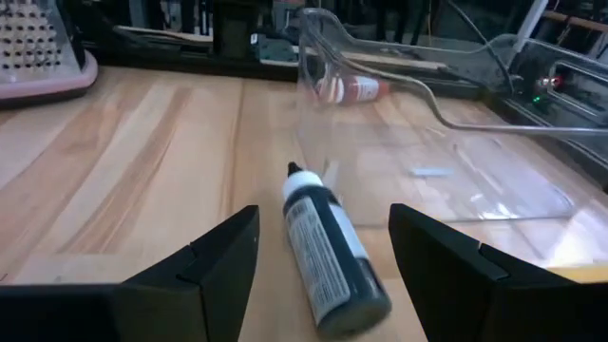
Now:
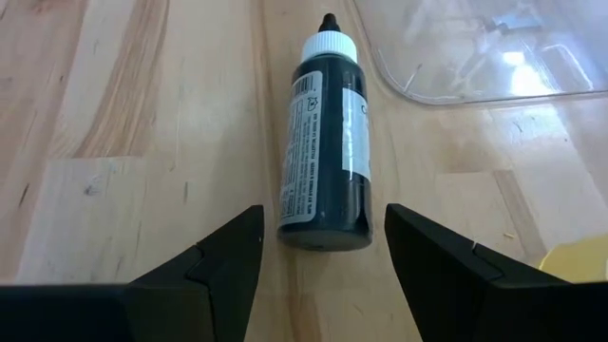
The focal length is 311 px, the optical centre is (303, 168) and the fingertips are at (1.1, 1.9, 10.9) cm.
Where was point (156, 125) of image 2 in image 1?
[133, 232]
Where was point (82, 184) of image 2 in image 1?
[54, 274]
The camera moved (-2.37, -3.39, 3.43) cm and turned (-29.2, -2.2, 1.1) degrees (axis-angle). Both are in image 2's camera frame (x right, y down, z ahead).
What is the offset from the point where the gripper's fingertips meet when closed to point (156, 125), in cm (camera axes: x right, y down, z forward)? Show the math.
Same point in image 1: (133, 232)
Lens distortion: small
With the camera's turn undone = (133, 232) rotated by (29.2, 2.2, -1.1) degrees = (144, 73)
Shift in y = 73 - 125 = -52 px
Pixels from centre = 73 - 168 = -95 px
Depth = (focal length × move down - pixels from centre × move ahead) / shift = (311 × (-3.39) - (-95) × 3.43) / (-52) = (-1054.29 - (-325.85)) / (-52) = -728.44 / (-52) = 14.0 cm
Right of the camera = (x - centre x) × depth / focal length = (156 - 303) × 14.0 / 311 = -6.6 cm
Down from the camera = (y - centre y) × depth / focal length = (125 - 168) × 14.0 / 311 = -1.9 cm
From the fingertips = (right, down, depth) - fingertips = (-6.6, -1.9, 14.0) - (1.1, 1.9, 10.9) = (-7.7, -3.8, 3.1) cm
Is that point where the fingertips would close? no
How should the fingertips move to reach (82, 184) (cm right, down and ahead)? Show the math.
Same point in image 1: (54, 274)
Lens distortion: small
With the camera's turn undone = (54, 274) rotated by (29.2, 2.2, -1.1) degrees = (83, 115)
Shift in y = 115 - 184 = -69 px
Pixels from centre = 115 - 168 = -53 px
Depth = (focal length × move down - pixels from centre × move ahead) / shift = (311 × (-3.39) - (-53) × 3.43) / (-69) = (-1054.29 - (-181.79)) / (-69) = -872.5 / (-69) = 12.6 cm
Right of the camera ≈ -9.1 cm
Down from the camera ≈ 0.7 cm
From the fingertips = (right, down, depth) - fingertips = (-9.1, 0.7, 12.6) - (1.1, 1.9, 10.9) = (-10.2, -1.2, 1.7) cm
Is that point where the fingertips would close? no
